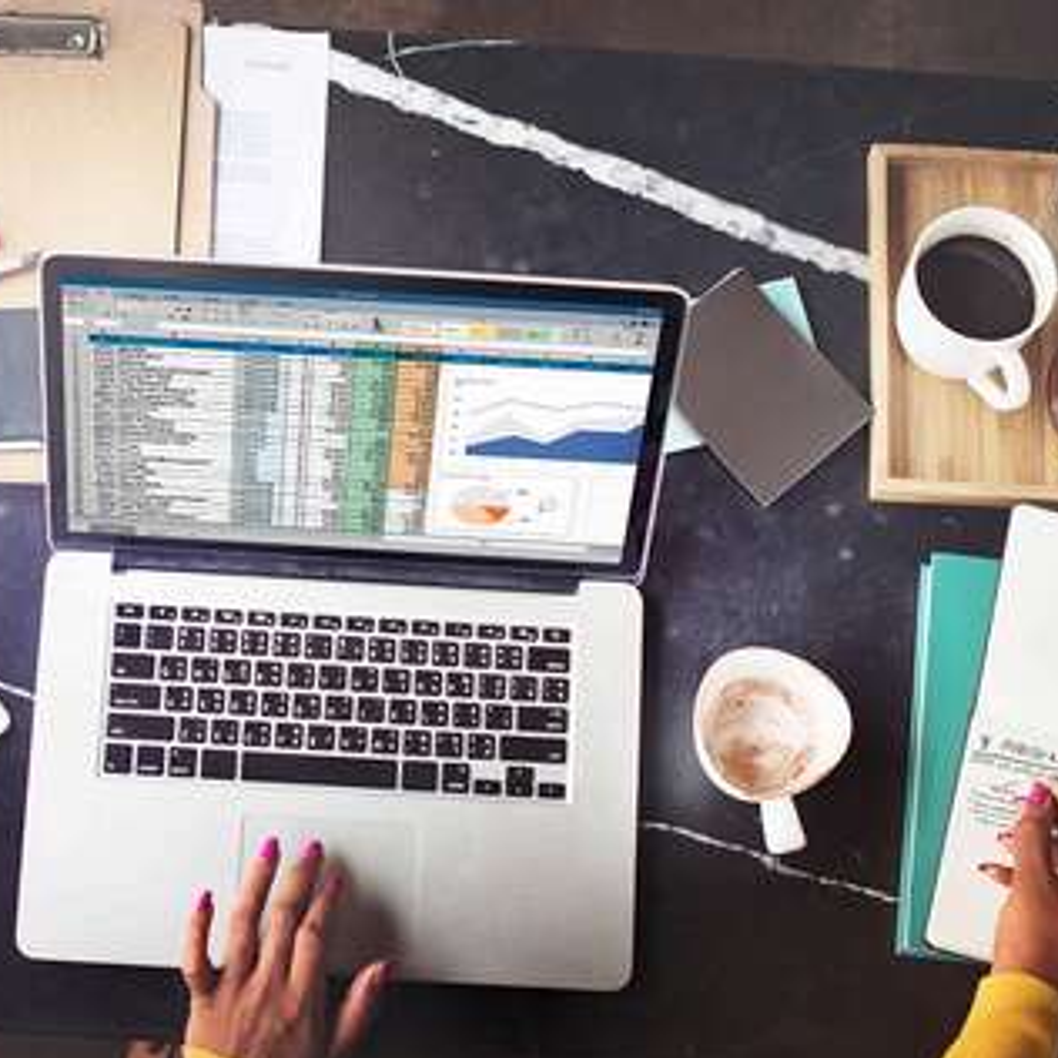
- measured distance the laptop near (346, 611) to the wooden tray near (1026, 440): 0.4 m.
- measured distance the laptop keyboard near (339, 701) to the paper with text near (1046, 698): 0.4 m.
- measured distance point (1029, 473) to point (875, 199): 0.2 m.
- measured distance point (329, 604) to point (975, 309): 0.4 m.
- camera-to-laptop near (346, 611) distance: 1.4 m.
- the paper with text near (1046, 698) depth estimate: 1.4 m.
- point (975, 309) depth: 1.4 m.
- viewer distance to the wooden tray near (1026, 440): 1.4 m.
